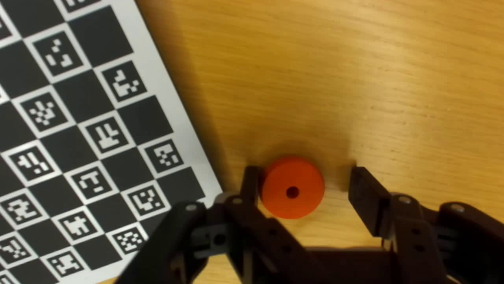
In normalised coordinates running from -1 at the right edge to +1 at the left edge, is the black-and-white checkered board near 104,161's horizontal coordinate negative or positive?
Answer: Positive.
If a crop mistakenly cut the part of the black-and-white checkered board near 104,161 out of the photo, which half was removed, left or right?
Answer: Left.
